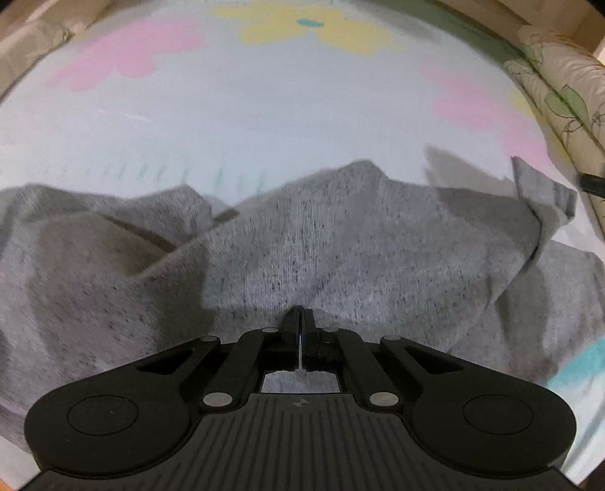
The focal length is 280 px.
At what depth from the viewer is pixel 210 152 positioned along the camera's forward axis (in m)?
0.214

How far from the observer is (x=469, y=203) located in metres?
0.221

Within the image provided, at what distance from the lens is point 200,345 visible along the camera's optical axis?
8.5 cm

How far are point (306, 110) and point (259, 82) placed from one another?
0.067m

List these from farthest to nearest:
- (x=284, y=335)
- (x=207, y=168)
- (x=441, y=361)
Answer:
(x=207, y=168) > (x=284, y=335) > (x=441, y=361)

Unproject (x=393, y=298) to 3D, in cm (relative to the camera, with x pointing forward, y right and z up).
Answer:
(16.8, 5.8, -3.1)

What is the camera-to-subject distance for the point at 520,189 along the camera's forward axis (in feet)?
0.880

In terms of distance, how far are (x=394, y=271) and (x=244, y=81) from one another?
0.247 m

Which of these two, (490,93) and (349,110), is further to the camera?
(490,93)

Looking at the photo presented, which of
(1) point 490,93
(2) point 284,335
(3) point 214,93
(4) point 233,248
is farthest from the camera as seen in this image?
(1) point 490,93

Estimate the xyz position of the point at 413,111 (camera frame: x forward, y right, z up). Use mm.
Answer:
(287, 135, 165)

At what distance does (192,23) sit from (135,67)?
158mm

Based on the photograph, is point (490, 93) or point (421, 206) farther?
point (490, 93)

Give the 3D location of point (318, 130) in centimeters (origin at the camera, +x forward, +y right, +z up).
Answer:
(24.3, 1.7, 11.0)

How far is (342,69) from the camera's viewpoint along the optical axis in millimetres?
300

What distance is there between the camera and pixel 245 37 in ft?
1.014

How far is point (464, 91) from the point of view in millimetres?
351

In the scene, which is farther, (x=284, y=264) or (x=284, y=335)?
(x=284, y=264)

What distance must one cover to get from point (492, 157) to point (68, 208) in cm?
45.1

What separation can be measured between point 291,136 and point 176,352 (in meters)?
0.206

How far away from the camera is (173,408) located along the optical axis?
0.172 ft

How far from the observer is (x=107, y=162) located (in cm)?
19.4

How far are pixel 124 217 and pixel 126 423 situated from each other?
15.5 centimetres
